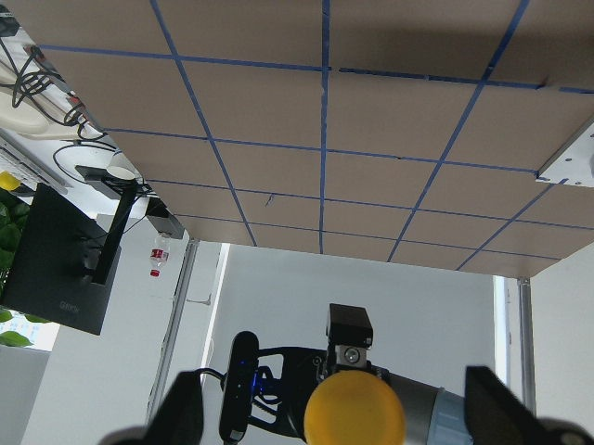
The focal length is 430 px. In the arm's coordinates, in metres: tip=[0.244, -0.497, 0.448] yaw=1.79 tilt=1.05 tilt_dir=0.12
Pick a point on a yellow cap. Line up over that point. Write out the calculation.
Yellow cap: at (355, 413)
Going straight down, the gripper lands: above the image
Error right in the image ≈ 0.021 m
Error up in the image ≈ -0.111 m
Image right, in the arm's axes = (cos(yaw), sin(yaw)) = (cos(1.79), sin(1.79)) = (-0.217, 0.976)
Image up, in the arm's axes = (-sin(yaw), cos(yaw)) = (-0.976, -0.217)
Move = error right * image right + error up * image up = 0.021 * (-0.217, 0.976) + (-0.111) * (-0.976, -0.217) = (0.104, 0.045) m
Target = tip + move = (0.244, -0.497) + (0.104, 0.045) = (0.348, -0.452) m
Length of the move = sqrt(0.104^2 + 0.045^2) = 0.113 m
Lined up before the move (within 0.02 m)? 0.113 >= 0.02, so no
